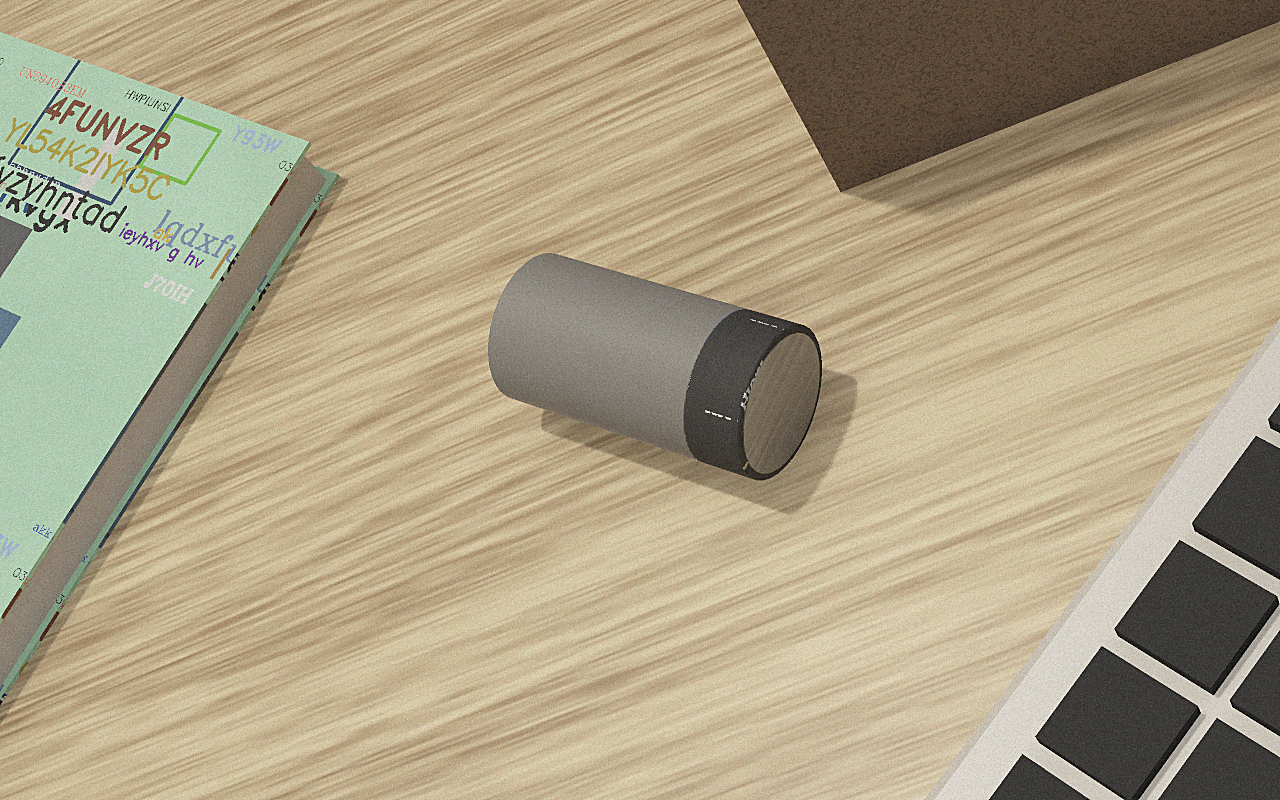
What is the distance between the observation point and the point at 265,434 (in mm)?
395

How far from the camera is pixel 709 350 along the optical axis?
0.336 m

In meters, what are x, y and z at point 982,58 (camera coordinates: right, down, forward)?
(0.056, -0.056, 0.349)

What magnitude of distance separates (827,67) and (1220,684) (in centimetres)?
11.6

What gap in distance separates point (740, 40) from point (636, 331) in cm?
7.9

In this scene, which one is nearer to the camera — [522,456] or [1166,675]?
[1166,675]

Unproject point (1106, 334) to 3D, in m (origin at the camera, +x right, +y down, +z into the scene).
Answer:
(0.074, -0.010, 0.341)

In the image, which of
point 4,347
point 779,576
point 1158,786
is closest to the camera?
point 1158,786

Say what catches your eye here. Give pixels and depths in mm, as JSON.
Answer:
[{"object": "battery", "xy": [656, 364], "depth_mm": 339}]

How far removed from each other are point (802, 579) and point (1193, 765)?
0.075 metres

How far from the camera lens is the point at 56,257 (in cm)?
41.8

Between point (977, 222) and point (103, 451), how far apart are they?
16.3cm

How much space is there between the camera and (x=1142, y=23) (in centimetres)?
34.9

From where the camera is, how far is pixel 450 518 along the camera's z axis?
371 mm

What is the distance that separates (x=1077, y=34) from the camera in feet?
1.143

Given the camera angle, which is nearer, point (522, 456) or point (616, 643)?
point (616, 643)

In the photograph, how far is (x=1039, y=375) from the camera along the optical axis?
1.123 ft

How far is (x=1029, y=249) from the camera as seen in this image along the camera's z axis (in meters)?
0.353
